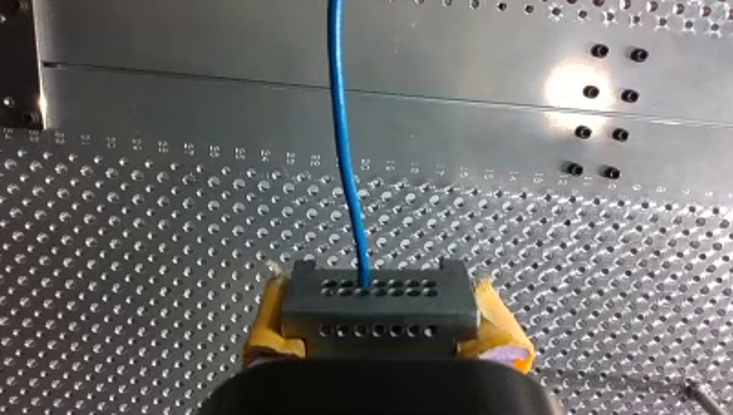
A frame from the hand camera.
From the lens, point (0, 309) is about 47.5 cm away.
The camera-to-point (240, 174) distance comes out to 44.3 cm.
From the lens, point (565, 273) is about 46.7 cm away.
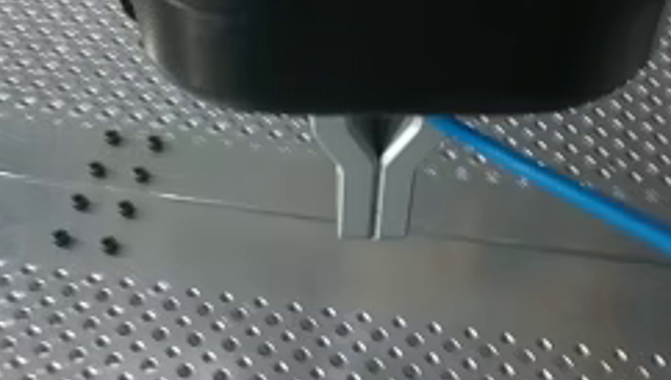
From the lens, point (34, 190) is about 53.6 cm away.
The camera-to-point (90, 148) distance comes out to 56.3 cm.
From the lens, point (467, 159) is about 56.6 cm away.
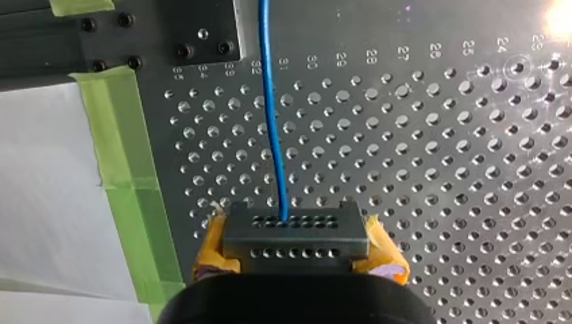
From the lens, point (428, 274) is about 32.2 cm away.
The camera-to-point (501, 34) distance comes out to 25.2 cm.
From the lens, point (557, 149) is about 27.0 cm away.
